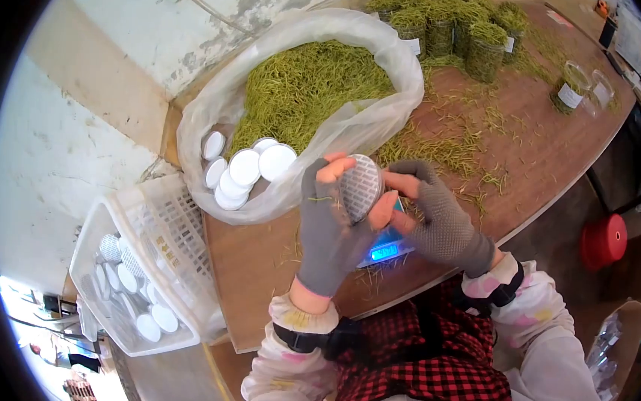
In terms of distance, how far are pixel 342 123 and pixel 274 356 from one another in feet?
1.254

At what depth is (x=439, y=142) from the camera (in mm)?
396

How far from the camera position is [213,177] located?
54.8 cm

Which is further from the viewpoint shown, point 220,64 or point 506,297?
point 220,64

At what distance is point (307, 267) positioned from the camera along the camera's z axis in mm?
254

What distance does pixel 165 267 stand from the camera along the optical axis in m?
0.381

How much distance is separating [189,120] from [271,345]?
1.878ft

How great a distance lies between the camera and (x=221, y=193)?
49.5 centimetres

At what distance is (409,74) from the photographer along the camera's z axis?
0.378 m

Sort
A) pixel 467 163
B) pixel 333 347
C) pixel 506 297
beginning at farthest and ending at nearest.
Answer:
pixel 467 163 → pixel 333 347 → pixel 506 297

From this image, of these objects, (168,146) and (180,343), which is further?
(168,146)

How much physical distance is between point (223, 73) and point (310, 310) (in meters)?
0.575

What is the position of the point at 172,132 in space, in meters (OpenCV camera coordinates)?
(-0.435, -0.193, 0.551)

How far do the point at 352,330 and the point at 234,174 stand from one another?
400 mm

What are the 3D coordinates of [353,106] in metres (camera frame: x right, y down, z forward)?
(0.062, -0.184, 0.424)

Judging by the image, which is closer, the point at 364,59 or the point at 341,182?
the point at 341,182

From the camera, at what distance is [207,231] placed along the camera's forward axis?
20.93 inches

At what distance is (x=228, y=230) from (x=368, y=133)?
1.223ft

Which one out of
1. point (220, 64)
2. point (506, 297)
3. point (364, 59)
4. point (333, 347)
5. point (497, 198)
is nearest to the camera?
point (506, 297)

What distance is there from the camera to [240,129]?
57.0 centimetres

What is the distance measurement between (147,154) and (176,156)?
0.088 meters

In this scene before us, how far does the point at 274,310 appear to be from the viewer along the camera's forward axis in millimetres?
257

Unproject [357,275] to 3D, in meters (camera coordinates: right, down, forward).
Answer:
(0.061, 0.127, 0.373)
